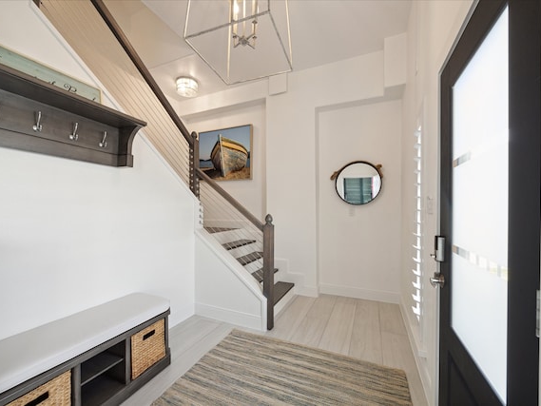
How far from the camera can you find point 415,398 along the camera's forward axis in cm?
154

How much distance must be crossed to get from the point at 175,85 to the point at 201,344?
12.5ft

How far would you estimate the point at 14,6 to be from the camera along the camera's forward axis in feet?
4.34

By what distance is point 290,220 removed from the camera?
3413mm

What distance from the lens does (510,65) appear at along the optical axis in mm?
635

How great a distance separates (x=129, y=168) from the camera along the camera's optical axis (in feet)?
6.31

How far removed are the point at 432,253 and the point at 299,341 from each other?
139 centimetres

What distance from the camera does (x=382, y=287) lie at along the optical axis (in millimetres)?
3141

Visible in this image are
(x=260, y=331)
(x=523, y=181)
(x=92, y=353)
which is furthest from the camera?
(x=260, y=331)

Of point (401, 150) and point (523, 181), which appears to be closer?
point (523, 181)

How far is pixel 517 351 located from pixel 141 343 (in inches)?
74.8

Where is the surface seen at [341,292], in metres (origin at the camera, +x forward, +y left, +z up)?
(3.33, -1.01, -1.28)

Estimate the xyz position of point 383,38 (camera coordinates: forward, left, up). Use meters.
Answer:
(2.82, -1.35, 1.98)

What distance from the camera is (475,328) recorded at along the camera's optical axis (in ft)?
2.89

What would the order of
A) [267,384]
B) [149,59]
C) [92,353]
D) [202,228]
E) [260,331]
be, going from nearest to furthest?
[92,353] → [267,384] → [260,331] → [202,228] → [149,59]

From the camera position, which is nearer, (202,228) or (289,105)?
(202,228)

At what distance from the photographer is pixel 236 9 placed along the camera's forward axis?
188 centimetres

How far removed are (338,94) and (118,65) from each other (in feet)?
10.4

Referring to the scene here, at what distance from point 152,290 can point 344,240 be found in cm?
253

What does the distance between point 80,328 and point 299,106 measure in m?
3.36

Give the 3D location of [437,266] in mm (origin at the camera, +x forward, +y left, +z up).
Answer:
(1290, -909, -349)

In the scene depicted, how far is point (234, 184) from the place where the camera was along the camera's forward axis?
409 centimetres

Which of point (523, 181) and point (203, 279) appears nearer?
point (523, 181)
